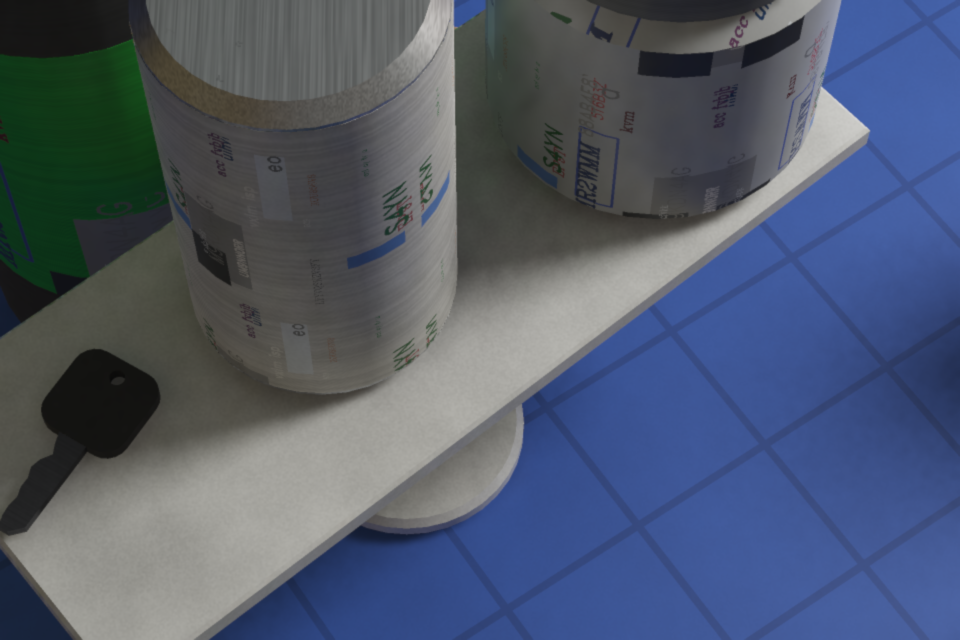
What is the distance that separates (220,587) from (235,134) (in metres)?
0.125

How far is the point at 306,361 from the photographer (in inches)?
20.77

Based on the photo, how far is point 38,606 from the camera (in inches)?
24.48

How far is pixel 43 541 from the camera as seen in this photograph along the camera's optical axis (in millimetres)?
528

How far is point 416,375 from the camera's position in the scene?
54.9 centimetres

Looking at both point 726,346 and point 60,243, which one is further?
point 726,346

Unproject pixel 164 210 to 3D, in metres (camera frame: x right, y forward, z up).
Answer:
(-0.082, 0.589, 0.029)

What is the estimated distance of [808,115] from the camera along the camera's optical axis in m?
0.561

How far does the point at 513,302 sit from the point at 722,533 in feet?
0.376

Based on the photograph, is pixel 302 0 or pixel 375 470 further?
pixel 375 470

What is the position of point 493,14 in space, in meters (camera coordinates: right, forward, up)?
(0.003, 0.541, 0.073)

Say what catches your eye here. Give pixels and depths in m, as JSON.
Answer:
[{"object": "key", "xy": [84, 427], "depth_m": 0.538}]

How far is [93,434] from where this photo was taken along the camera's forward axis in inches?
21.16

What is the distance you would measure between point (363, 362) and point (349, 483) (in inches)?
1.15

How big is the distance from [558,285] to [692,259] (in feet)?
0.114

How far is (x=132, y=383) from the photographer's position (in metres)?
0.544

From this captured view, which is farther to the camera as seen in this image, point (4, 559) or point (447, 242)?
point (4, 559)

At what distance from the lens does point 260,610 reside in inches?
24.46
